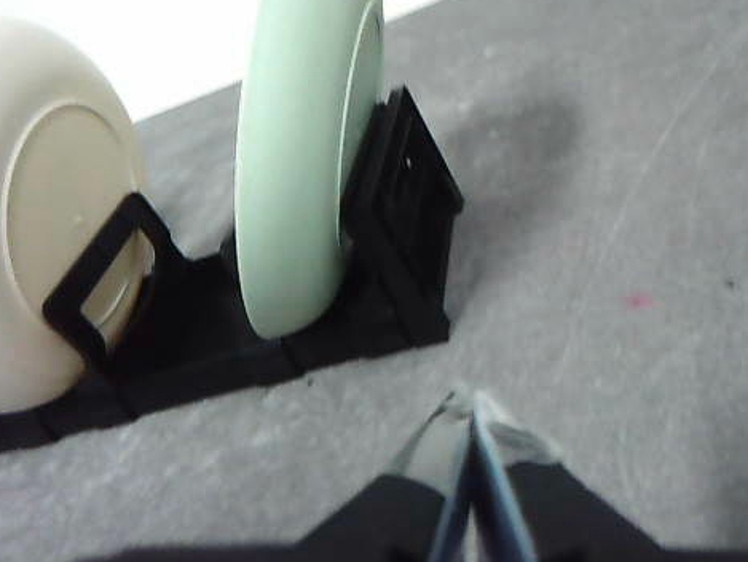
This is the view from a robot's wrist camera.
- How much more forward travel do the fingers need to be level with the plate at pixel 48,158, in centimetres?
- 22.6 cm
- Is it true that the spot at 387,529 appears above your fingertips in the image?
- no
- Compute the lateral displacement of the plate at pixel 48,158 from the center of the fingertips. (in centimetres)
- 20.2 cm to the left
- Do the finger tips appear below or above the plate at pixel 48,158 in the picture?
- below
